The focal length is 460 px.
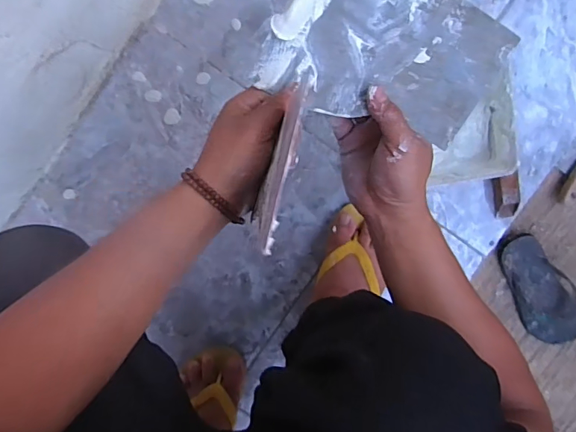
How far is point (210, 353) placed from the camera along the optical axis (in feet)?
2.280

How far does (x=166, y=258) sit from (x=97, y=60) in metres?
0.345

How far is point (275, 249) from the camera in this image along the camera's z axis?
690 mm

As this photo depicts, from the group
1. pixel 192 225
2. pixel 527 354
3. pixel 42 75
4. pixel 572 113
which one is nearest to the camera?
pixel 192 225

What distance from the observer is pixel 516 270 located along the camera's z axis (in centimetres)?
73.1

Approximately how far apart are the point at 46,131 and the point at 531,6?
675mm

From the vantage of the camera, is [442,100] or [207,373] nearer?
[442,100]

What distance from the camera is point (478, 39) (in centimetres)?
38.7

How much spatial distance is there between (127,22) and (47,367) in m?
0.436

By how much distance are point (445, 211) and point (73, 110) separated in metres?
0.537

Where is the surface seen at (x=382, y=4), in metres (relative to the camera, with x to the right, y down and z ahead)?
(0.080, -0.179, 0.373)

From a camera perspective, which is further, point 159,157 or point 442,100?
point 159,157

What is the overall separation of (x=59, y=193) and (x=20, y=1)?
0.317m

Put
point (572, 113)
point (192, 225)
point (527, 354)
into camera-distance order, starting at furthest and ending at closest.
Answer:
point (527, 354) > point (572, 113) > point (192, 225)

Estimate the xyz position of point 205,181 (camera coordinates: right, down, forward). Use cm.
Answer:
(-6.4, -2.8, 36.3)

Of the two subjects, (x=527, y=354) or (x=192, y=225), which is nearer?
(x=192, y=225)

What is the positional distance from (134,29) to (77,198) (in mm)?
246

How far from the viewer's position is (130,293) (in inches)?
13.44

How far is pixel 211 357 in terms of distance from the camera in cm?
69.5

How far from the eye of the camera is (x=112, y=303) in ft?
1.095

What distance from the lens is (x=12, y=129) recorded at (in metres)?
0.516

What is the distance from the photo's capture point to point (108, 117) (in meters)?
0.643

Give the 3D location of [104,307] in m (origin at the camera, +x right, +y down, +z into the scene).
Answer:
(-0.125, 0.062, 0.331)
